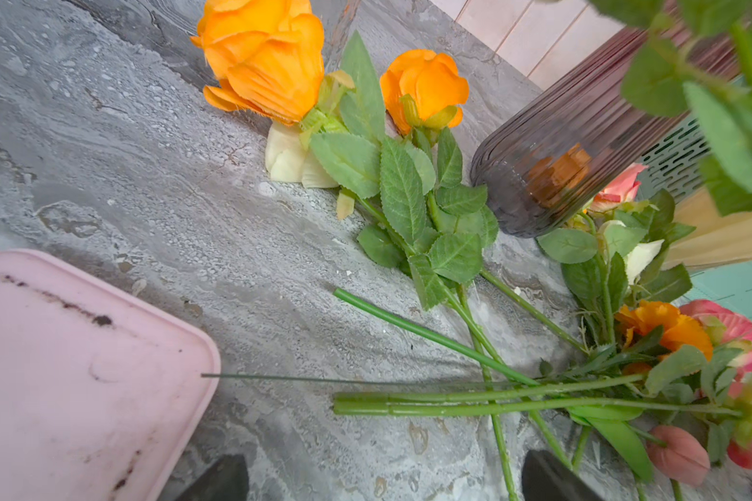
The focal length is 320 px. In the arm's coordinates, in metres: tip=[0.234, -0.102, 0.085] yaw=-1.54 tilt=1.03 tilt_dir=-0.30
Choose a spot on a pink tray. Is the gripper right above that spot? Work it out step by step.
Pink tray: at (58, 385)
Spot straight below the gripper: (311, 461)
Gap right in the image: about -0.092 m
Gap up in the image: about 0.021 m
Image right, in the arm's axes = (cos(yaw), sin(yaw)) = (cos(-1.54), sin(-1.54)) = (0.031, -1.000)
Image up, in the arm's axes = (-sin(yaw), cos(yaw)) = (1.000, 0.031)
Move = gap right * image right + gap up * image up = -0.092 * (0.031, -1.000) + 0.021 * (1.000, 0.031) = (0.018, 0.093) m
Target = tip + move = (0.234, -0.102) + (0.018, 0.093) = (0.252, -0.009) m
Length of the move = sqrt(0.018^2 + 0.093^2) = 0.095 m
Lined up (within 0.02 m)? 0.095 >= 0.02, so no
